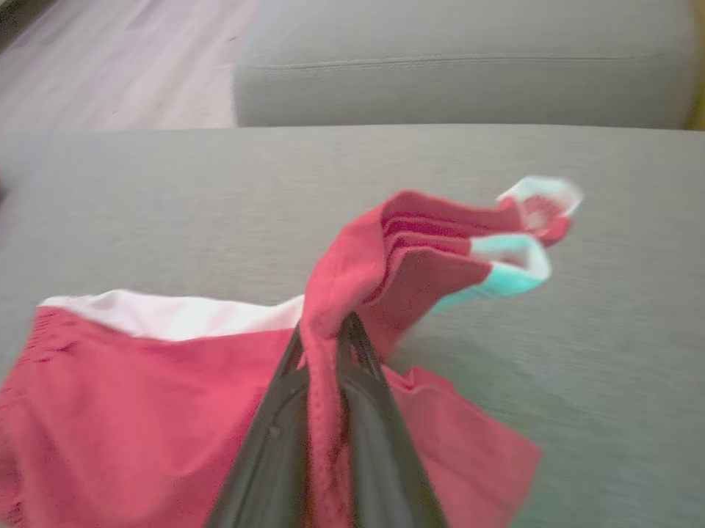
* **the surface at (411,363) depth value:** 18.9 centimeters.
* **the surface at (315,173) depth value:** 28.2 centimeters.
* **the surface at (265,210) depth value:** 26.5 centimeters.
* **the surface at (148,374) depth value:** 18.1 centimeters.
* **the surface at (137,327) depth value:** 20.4 centimeters.
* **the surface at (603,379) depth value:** 17.5 centimeters.
